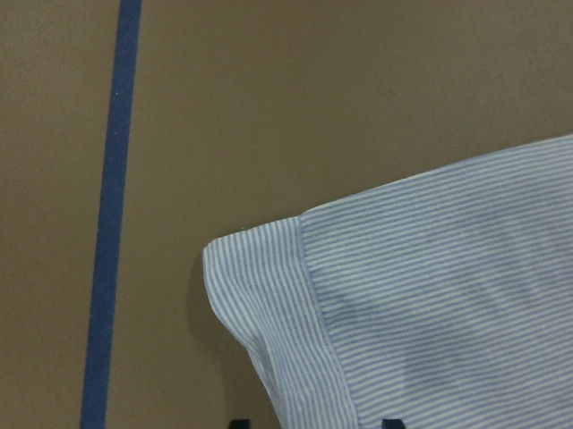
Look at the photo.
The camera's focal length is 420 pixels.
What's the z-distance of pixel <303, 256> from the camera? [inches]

7.0 inches

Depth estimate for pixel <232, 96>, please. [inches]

7.5 inches

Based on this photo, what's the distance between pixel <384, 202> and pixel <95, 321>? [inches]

5.3 inches

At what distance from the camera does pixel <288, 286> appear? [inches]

6.9 inches

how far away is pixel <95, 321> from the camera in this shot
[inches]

6.8 inches

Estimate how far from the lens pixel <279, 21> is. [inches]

7.8 inches

